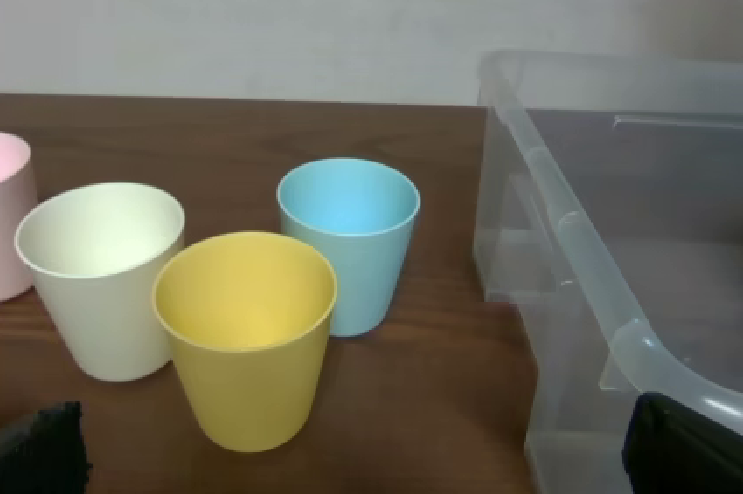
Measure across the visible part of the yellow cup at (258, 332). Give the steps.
Actual span ≈ 9.9 cm
Edges: (225, 236), (294, 434)
Span in pixels = sqrt((294 - 225)^2 + (434 - 236)^2) = 210 px
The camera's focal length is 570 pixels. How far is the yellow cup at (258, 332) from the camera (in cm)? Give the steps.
Distance = focal length * actual span / span in pixels = 570 * 9.9 / 210 = 26.9 cm
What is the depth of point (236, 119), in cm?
56.1
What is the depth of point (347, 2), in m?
0.55
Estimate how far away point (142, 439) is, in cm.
27.3
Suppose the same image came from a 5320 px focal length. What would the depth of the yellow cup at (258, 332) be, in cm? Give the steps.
Distance = focal length * actual span / span in pixels = 5320 * 9.9 / 210 = 250.8 cm
